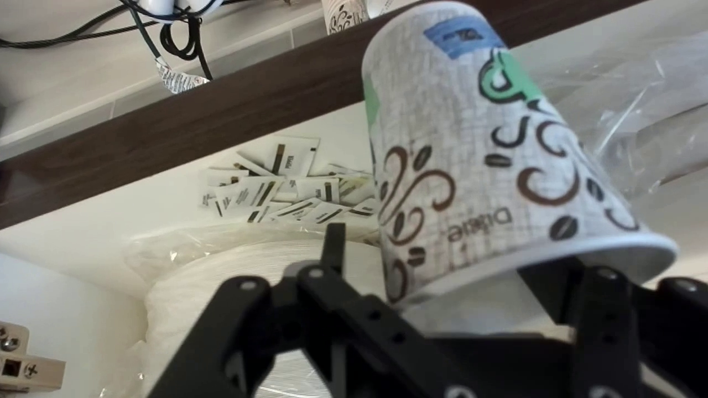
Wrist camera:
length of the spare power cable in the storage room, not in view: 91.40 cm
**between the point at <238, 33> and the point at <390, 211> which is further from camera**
the point at <238, 33>

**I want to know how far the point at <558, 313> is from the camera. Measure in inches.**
5.2 inches

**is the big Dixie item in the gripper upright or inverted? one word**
Inverted

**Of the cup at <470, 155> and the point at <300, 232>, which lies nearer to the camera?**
the cup at <470, 155>

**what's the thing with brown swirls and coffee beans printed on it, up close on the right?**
It's a Dixie disposable cup.

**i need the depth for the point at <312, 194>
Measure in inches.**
10.0 inches

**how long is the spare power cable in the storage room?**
91.40 cm

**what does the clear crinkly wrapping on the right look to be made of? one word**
Plastic

